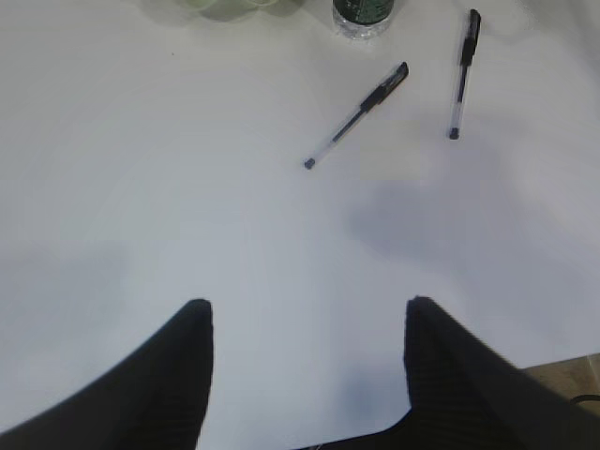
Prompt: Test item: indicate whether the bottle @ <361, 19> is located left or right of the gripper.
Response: right

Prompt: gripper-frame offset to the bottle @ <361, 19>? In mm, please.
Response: right 54 mm, up 84 mm, forward 380 mm

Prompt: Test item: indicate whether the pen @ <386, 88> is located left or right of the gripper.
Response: right

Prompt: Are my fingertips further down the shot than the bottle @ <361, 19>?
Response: yep

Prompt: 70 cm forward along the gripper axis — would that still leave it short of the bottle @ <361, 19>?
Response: nope

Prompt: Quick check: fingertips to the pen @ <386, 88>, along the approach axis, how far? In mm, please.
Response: approx. 368 mm

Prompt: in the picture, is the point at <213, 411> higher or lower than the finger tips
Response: lower

